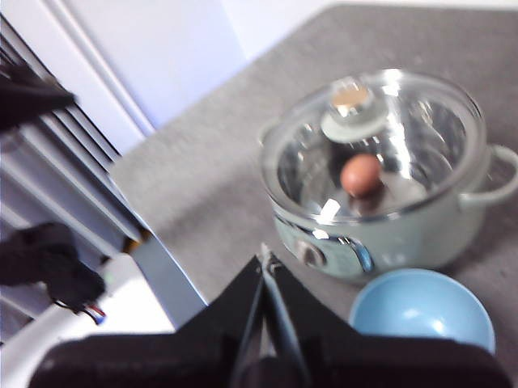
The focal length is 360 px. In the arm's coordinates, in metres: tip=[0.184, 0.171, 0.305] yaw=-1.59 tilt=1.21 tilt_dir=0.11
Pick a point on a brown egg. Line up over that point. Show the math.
Brown egg: pixel (361, 174)
Spot straight below the gripper: below the image
Offset right in the image ≈ 0.058 m
Offset up in the image ≈ 0.257 m
Image right, in the arm's axes = (cos(yaw), sin(yaw)) = (cos(-1.59), sin(-1.59)) = (-0.019, -1.000)
Image up, in the arm's axes = (-sin(yaw), cos(yaw)) = (1.000, -0.019)
Move = offset right * image right + offset up * image up = 0.058 * (-0.019, -1.000) + 0.257 * (1.000, -0.019) = (0.256, -0.063) m
Target = tip + move = (0.184, 0.171) + (0.256, -0.063) = (0.440, 0.108) m
Distance to move = sqrt(0.256^2 + (-0.063)^2) = 0.264 m
Lined up before the move (within 0.02 m)? 0.264 >= 0.02, so no
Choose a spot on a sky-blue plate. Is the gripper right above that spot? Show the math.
Sky-blue plate: pixel (421, 316)
Spot straight below the gripper: below the image
Offset right in the image ≈ 0.082 m
Offset up in the image ≈ 0.109 m
Image right, in the arm's axes = (cos(yaw), sin(yaw)) = (cos(-1.59), sin(-1.59)) = (-0.019, -1.000)
Image up, in the arm's axes = (-sin(yaw), cos(yaw)) = (1.000, -0.019)
Move = offset right * image right + offset up * image up = 0.082 * (-0.019, -1.000) + 0.109 * (1.000, -0.019) = (0.107, -0.084) m
Target = tip + move = (0.184, 0.171) + (0.107, -0.084) = (0.291, 0.087) m
Distance to move = sqrt(0.107^2 + (-0.084)^2) = 0.136 m
Lined up (within 0.02 m)? 0.136 >= 0.02, so no
